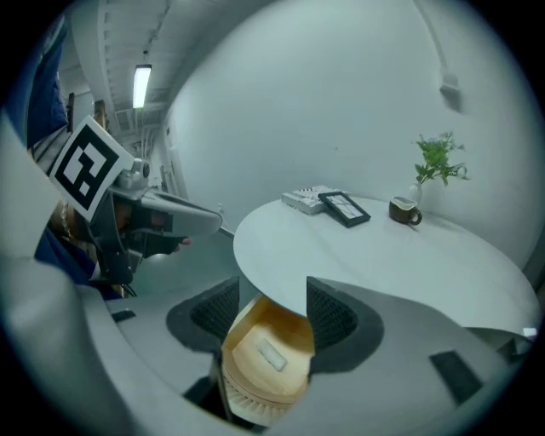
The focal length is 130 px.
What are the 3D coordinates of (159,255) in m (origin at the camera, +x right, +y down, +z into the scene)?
(-1.450, 0.509, 1.316)

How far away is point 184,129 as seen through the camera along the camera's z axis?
1.485 meters

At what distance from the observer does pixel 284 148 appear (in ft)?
2.330

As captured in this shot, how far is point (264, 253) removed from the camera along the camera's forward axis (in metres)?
0.272

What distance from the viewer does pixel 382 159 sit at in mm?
428

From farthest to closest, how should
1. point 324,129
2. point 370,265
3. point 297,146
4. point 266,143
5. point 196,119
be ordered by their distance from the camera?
point 196,119 > point 266,143 > point 297,146 > point 324,129 > point 370,265

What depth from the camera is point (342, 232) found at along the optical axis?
31.4 centimetres

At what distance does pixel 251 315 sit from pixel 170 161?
3568mm

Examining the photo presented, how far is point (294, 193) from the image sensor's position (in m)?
0.513

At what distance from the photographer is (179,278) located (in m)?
1.050

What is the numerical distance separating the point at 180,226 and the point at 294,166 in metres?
0.709

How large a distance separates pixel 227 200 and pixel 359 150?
1.214 metres

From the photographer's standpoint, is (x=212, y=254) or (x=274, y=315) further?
(x=212, y=254)

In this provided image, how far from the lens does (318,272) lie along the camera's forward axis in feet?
0.704

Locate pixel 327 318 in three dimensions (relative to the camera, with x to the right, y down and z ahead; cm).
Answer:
(3.3, 6.1, 6.2)

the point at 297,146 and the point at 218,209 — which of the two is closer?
the point at 297,146

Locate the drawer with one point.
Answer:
(255, 375)

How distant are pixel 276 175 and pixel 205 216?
29.16 inches
